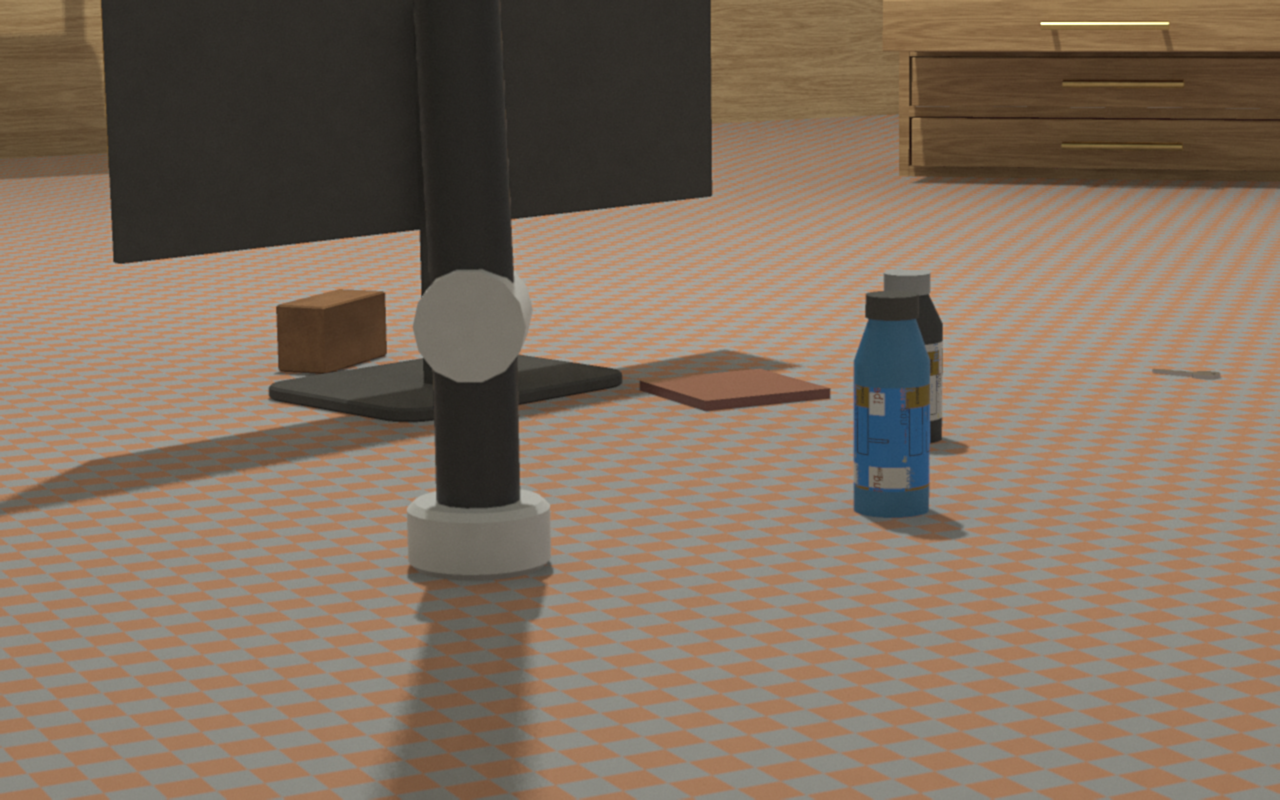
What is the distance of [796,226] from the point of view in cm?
298.7

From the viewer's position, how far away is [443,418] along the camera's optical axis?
1.358 metres

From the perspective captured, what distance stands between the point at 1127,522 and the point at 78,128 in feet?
9.674

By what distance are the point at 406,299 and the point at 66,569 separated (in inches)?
41.36

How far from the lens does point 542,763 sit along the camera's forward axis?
3.449 ft

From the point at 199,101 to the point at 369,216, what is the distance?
0.544ft

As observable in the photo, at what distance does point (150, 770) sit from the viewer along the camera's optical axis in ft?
3.441

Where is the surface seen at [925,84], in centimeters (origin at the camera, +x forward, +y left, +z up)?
(355.2, -38.3, 42.3)

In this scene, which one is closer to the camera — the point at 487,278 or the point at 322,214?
the point at 487,278

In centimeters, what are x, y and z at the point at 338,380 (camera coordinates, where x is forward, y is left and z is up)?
(191.6, 21.8, 1.4)

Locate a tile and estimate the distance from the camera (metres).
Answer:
[734,389], 1.870 metres

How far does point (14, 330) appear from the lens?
7.405 feet

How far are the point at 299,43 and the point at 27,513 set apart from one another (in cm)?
42.0

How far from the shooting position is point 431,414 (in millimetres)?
1802

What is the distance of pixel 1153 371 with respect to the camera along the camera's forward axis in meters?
1.961

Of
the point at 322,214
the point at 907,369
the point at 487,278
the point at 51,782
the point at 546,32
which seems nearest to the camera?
the point at 51,782

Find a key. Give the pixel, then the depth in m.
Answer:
(1194, 375), 1.936 m

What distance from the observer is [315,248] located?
2.834 metres
